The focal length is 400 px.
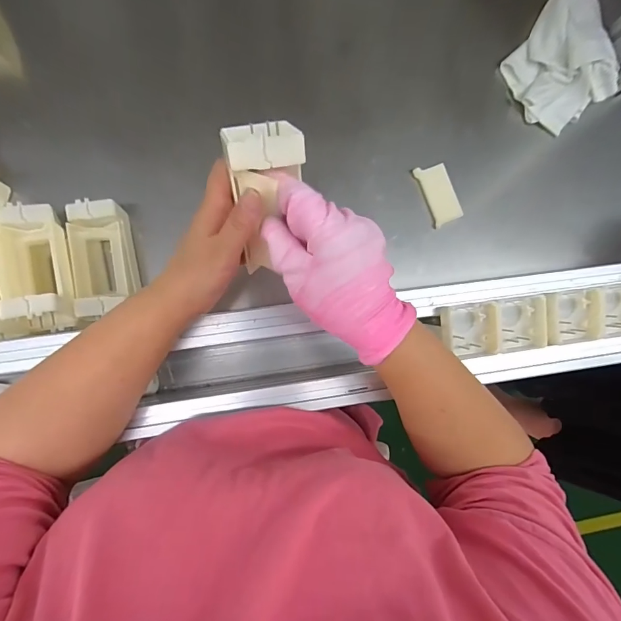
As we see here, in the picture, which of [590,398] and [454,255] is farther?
[590,398]

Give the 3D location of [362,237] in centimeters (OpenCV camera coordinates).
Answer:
(3.4, -4.5, 26.3)

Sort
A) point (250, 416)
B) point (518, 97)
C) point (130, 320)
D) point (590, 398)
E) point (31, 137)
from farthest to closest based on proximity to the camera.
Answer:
point (590, 398) > point (518, 97) > point (31, 137) > point (250, 416) > point (130, 320)

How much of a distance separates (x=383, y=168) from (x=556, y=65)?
10.39 inches

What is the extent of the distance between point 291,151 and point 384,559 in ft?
0.832

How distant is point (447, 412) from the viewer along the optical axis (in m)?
0.302

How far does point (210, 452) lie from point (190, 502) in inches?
2.35

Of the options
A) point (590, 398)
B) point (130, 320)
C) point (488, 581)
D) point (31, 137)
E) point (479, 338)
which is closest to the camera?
point (488, 581)

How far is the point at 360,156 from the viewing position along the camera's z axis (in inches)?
21.55

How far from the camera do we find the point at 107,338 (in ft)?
0.928

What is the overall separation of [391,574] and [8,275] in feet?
1.410

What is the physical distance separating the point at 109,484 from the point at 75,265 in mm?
276

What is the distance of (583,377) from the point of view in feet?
3.532

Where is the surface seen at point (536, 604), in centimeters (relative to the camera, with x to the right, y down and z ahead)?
(11.8, 15.4, 19.4)

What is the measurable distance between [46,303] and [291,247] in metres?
0.255

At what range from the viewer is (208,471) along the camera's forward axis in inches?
10.45

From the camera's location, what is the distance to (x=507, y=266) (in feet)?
1.787

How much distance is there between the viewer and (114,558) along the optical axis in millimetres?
191

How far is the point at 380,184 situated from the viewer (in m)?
0.541

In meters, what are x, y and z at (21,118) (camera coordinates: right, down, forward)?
(-0.340, -0.223, 0.499)

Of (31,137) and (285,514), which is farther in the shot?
(31,137)

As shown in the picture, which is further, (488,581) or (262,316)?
(262,316)

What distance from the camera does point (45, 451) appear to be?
0.267 m
